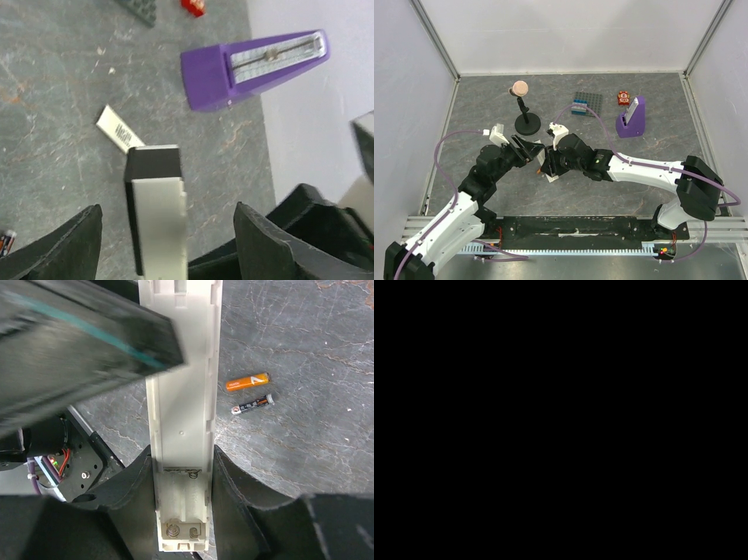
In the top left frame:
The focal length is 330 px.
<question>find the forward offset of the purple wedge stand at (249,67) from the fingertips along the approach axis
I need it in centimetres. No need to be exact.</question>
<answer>35cm</answer>
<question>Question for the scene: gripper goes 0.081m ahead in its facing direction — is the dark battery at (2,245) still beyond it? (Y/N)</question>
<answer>N</answer>
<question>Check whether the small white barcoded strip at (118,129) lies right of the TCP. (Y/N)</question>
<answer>N</answer>
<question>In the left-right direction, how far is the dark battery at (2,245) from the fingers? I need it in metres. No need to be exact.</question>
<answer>left by 0.13m</answer>
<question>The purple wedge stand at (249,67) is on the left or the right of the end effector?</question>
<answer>right</answer>
